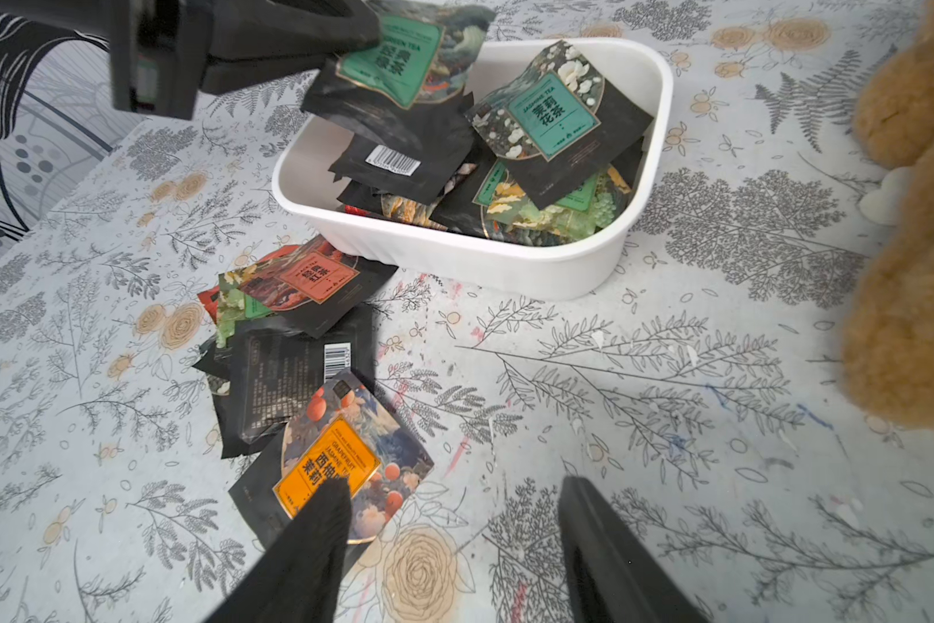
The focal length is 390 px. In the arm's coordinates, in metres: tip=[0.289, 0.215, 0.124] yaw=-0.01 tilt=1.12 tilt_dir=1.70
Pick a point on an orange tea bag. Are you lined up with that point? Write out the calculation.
Orange tea bag: pixel (338, 459)
Going straight down, the gripper lands at: (518, 540)
Offset right in the picture ≈ -0.096 m
Offset up in the picture ≈ 0.036 m
Picture right, in the arm's axes = (cos(yaw), sin(yaw)) = (cos(-0.01), sin(-0.01)) = (1.000, -0.010)
Picture up, in the arm's axes = (-sin(yaw), cos(yaw)) = (0.010, 1.000)
Move = offset right * picture right + offset up * picture up = -0.096 * (1.000, -0.010) + 0.036 * (0.010, 1.000) = (-0.096, 0.037) m
Goal = tip + move = (0.289, 0.215) + (-0.096, 0.037) = (0.193, 0.252) m
Distance to move = sqrt((-0.096)^2 + 0.037^2) = 0.103 m
Lined up (within 0.02 m)? 0.103 >= 0.02, so no
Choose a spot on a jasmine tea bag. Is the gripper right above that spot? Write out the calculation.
Jasmine tea bag: pixel (556, 113)
Going straight down, the gripper lands at: (518, 540)
Offset right in the picture ≈ 0.050 m
Offset up in the picture ≈ 0.203 m
Picture right, in the arm's axes = (cos(yaw), sin(yaw)) = (cos(-0.01), sin(-0.01)) = (1.000, -0.010)
Picture up, in the arm's axes = (-sin(yaw), cos(yaw)) = (0.010, 1.000)
Move = offset right * picture right + offset up * picture up = 0.050 * (1.000, -0.010) + 0.203 * (0.010, 1.000) = (0.052, 0.203) m
Goal = tip + move = (0.289, 0.215) + (0.052, 0.203) = (0.341, 0.418) m
Distance to move = sqrt(0.052^2 + 0.203^2) = 0.210 m
Lined up (within 0.02 m)? 0.210 >= 0.02, so no
